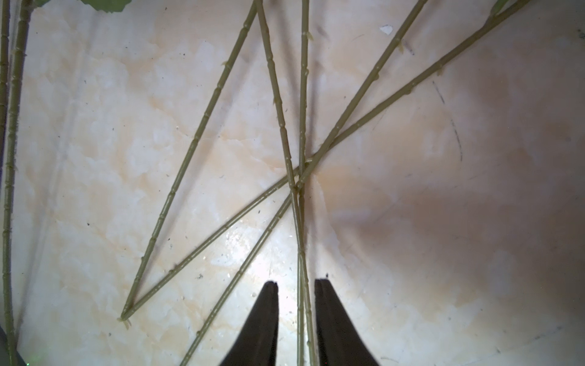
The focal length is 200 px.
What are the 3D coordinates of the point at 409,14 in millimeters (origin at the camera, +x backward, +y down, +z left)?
(-124, -94, -70)

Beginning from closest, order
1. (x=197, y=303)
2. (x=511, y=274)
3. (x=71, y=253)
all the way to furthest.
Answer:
(x=511, y=274)
(x=197, y=303)
(x=71, y=253)

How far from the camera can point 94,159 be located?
0.17m

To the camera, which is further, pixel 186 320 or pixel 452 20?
pixel 186 320

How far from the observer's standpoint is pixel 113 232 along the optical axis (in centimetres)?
16.6

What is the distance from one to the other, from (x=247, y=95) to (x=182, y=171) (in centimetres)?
7.2

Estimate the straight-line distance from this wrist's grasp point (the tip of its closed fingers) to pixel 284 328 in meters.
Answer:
0.07

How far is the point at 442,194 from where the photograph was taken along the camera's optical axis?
0.12 m

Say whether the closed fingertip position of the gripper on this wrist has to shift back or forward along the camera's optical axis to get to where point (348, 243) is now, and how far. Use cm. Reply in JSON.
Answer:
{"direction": "forward", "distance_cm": 3.8}

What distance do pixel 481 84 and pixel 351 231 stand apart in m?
0.11

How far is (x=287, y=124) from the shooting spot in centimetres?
13.9

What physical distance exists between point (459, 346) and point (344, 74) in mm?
171

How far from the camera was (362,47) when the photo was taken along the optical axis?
0.13m

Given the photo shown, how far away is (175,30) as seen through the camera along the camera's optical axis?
0.501 feet

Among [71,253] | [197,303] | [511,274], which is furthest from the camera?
[71,253]

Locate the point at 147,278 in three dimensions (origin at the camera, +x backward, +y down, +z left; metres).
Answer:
(-0.161, 0.073, 0.116)

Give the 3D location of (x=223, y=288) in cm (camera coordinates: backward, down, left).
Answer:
(-15.0, 7.4, 5.2)

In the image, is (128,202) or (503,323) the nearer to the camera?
(503,323)

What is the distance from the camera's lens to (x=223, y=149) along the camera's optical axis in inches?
5.82

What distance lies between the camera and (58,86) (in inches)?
6.84

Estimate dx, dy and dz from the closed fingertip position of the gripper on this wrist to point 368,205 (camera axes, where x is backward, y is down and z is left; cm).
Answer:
(-3.6, -3.5, -4.7)

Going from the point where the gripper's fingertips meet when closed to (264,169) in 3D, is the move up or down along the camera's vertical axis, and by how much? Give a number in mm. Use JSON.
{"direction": "up", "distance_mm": 58}

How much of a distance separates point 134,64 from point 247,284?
0.590 feet

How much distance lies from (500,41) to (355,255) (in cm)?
14.3

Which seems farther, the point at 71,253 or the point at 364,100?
the point at 71,253

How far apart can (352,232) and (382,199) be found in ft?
0.09

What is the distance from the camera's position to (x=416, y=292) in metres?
0.13
